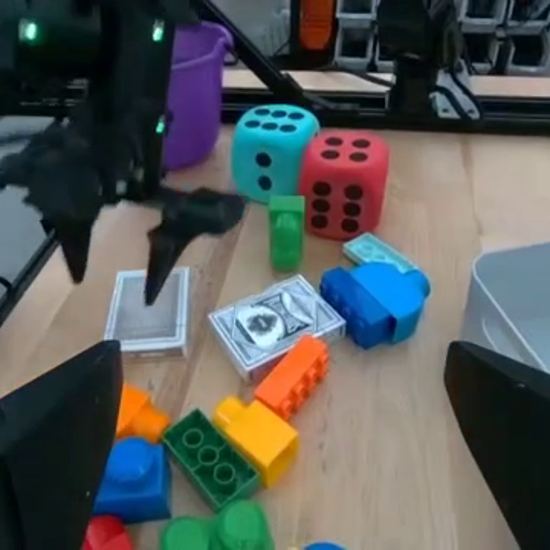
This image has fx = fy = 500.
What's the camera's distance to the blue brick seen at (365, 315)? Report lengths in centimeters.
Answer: 37.8 centimeters, roughly.
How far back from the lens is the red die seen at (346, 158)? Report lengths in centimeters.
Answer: The camera is 44.8 centimeters from the red die seen at (346, 158).
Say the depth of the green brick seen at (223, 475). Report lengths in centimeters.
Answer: Its depth is about 31.0 centimeters.
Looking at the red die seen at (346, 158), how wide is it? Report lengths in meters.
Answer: Approximately 0.077 meters.
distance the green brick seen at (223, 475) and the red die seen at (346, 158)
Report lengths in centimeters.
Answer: 29.0 centimeters or so.
